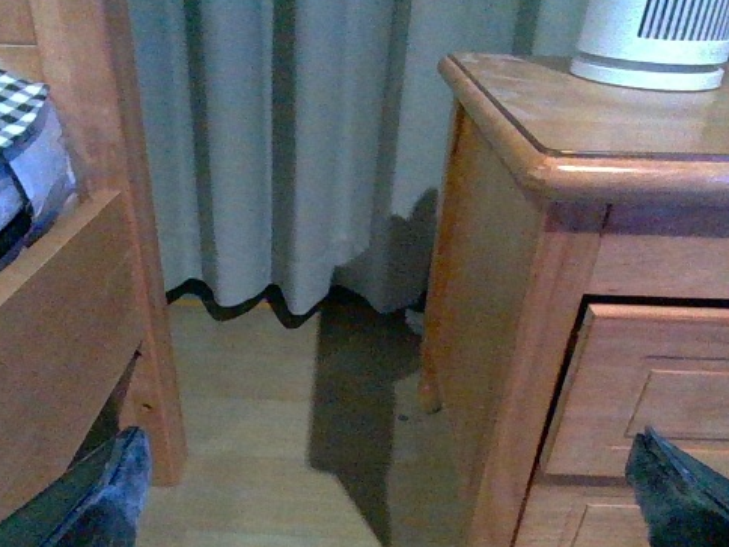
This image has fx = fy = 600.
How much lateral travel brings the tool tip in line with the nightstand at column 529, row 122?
12.0 cm to the right
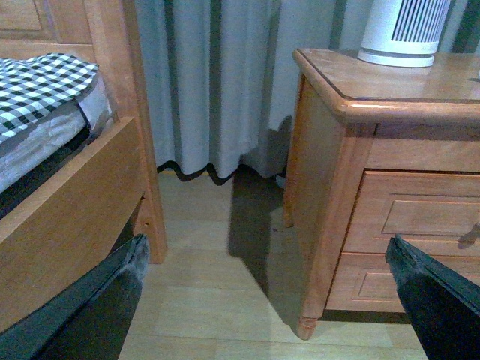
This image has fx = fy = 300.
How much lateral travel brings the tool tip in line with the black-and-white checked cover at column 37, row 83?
26.4 cm to the left
